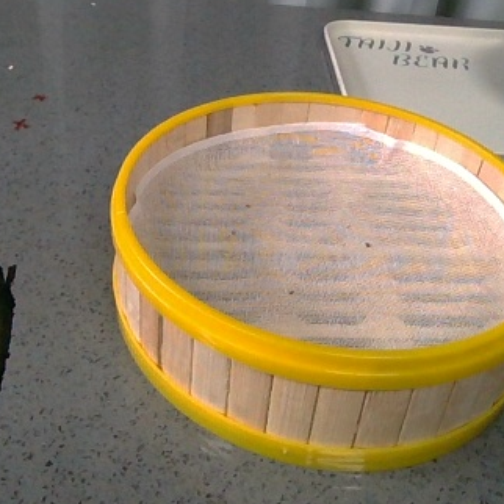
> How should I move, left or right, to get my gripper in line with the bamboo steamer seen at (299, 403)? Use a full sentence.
To bring the tool in line with the bamboo steamer seen at (299, 403), nudge it right.
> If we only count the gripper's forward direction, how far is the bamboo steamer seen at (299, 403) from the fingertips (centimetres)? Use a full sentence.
Along the tool axis, the bamboo steamer seen at (299, 403) sits beyond the tool tip by 8.1 cm.
